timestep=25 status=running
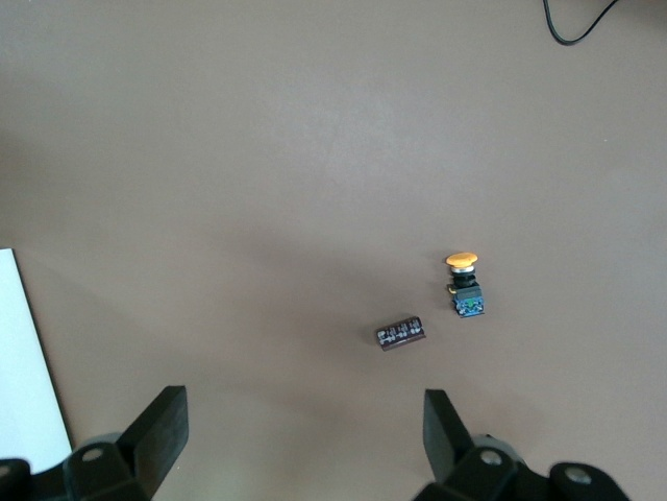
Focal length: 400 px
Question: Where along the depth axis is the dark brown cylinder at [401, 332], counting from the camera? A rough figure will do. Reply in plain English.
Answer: Looks like 54cm.

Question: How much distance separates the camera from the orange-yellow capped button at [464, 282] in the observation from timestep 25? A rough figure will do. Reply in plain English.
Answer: Depth: 52cm.

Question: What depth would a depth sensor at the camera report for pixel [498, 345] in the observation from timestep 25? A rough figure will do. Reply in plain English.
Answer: Roughly 56cm from the viewpoint.

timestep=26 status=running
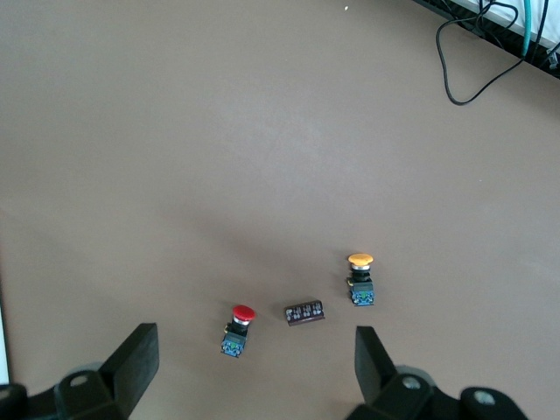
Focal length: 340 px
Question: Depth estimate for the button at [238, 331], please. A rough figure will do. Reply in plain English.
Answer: About 55cm from the camera.

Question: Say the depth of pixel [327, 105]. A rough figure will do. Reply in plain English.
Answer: Close to 55cm.

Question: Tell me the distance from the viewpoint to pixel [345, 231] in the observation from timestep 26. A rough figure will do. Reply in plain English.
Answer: I'd estimate 56cm.

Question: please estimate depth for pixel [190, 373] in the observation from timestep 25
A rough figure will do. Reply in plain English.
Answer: Close to 59cm.

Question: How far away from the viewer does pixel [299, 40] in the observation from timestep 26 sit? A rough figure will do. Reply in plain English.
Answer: Around 54cm.

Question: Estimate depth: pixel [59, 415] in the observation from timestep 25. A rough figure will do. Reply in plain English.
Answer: Around 60cm.

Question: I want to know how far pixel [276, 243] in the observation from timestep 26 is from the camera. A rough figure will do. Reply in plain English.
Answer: Pixel [276, 243] in the observation from timestep 26 sits about 57cm away.

